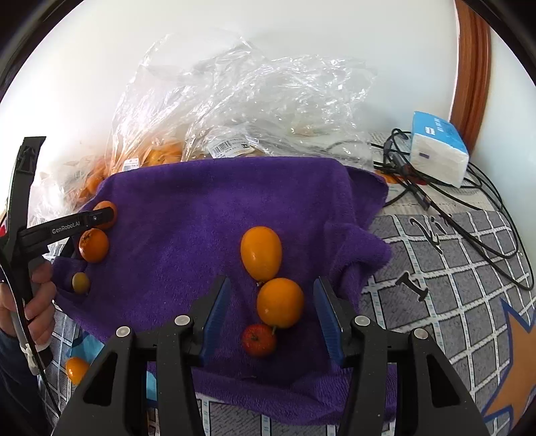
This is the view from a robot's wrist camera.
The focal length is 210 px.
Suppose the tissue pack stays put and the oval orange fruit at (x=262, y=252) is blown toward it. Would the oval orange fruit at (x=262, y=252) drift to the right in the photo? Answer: Yes.
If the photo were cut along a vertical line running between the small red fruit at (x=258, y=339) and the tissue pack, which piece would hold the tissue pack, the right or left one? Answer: Right.
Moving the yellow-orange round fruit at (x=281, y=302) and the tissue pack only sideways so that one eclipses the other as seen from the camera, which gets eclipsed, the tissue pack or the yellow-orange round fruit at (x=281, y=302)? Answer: The tissue pack.
